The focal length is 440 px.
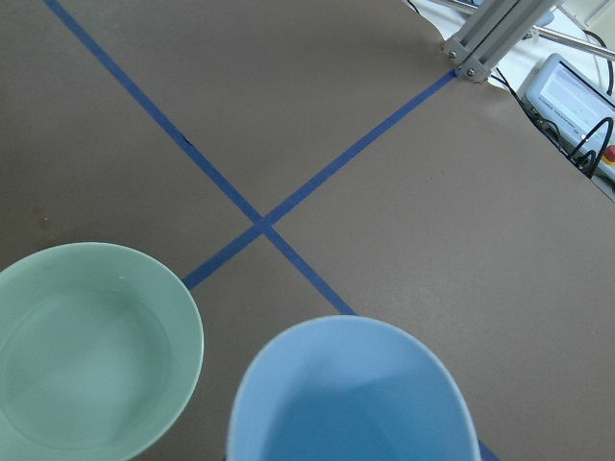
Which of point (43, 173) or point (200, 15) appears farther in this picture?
point (200, 15)

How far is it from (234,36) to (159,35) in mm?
75

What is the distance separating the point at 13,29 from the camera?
356 mm

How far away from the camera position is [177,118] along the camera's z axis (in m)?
0.376

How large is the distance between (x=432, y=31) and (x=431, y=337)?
0.422 meters

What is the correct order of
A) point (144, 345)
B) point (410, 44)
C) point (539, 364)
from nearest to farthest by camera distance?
point (144, 345) < point (539, 364) < point (410, 44)

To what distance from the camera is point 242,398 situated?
15.3cm

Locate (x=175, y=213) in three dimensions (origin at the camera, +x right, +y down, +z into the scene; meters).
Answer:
(-0.100, -0.011, 0.335)

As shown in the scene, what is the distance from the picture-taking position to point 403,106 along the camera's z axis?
0.496m

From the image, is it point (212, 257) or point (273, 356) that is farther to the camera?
point (212, 257)

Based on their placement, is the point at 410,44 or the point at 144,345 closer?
the point at 144,345

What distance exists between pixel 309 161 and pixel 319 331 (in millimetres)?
257

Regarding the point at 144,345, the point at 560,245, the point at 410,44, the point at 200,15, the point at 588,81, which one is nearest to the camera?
the point at 144,345

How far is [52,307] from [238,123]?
0.214m

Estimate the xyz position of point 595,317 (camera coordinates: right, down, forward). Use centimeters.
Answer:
(29.6, 9.1, 45.4)

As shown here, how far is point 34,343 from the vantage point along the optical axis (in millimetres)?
259

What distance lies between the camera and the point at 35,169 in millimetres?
311

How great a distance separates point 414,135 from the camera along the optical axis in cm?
48.1

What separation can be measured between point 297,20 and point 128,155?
266 millimetres

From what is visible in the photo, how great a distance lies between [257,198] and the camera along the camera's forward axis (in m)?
0.368

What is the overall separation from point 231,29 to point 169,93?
11.6 cm

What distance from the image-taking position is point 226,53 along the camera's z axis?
1.417 feet

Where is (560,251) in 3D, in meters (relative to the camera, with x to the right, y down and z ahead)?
(0.276, 0.024, 0.482)
